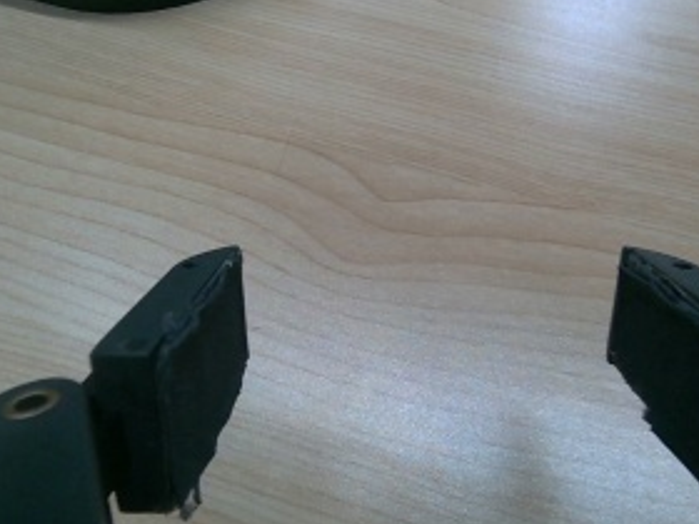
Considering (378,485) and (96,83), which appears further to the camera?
(96,83)

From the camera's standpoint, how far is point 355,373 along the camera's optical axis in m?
0.146

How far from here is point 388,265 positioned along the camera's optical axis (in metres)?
0.162

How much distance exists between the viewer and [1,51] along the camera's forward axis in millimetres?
226

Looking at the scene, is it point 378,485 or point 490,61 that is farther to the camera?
point 490,61

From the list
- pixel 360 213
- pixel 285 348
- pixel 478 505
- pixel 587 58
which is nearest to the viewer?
pixel 478 505

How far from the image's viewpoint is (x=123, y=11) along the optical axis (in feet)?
0.761

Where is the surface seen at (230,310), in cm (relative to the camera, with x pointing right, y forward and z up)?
(-2.0, 9.3, -0.8)

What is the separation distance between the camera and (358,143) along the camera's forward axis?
7.34 inches

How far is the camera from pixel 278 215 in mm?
174

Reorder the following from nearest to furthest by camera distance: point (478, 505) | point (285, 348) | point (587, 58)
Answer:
point (478, 505) < point (285, 348) < point (587, 58)

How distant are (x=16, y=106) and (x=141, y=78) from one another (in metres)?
0.046

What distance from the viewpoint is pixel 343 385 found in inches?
5.70

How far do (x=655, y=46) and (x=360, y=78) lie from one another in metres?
0.115

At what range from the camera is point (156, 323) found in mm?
75

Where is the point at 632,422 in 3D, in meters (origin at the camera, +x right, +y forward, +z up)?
(0.071, 0.133, -0.041)

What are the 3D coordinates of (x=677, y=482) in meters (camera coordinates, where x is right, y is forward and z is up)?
(0.078, 0.125, -0.053)

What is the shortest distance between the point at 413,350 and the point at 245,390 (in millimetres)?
46

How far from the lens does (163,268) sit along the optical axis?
0.167m

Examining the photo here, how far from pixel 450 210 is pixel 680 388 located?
0.099 meters

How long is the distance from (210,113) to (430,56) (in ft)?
0.281

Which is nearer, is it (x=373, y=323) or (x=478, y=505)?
(x=478, y=505)

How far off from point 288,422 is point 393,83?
0.417 ft
